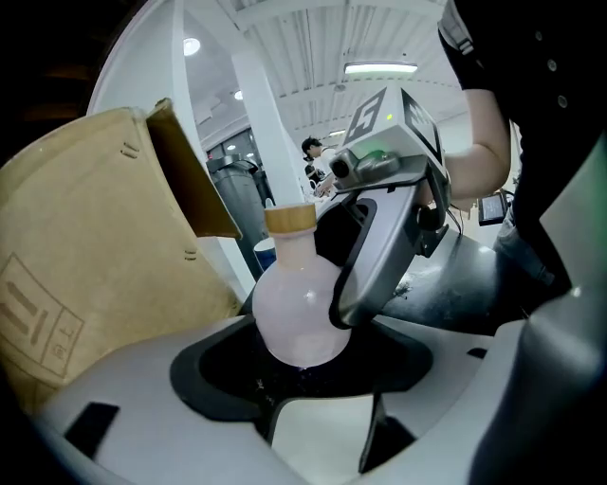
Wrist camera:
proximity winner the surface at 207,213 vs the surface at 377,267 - the surface at 377,267
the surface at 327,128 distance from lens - 399.6cm
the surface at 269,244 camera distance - 24.2cm
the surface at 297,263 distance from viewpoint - 7.5cm
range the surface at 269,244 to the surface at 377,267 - 20.0cm
